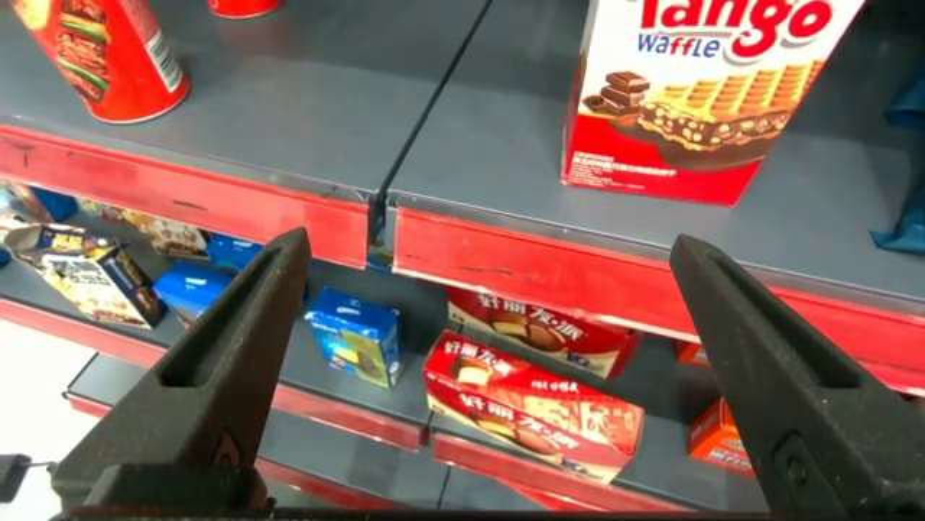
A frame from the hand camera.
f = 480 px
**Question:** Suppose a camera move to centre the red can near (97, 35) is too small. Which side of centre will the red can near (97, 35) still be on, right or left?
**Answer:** Left

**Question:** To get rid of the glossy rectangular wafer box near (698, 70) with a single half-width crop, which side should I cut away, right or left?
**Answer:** Right

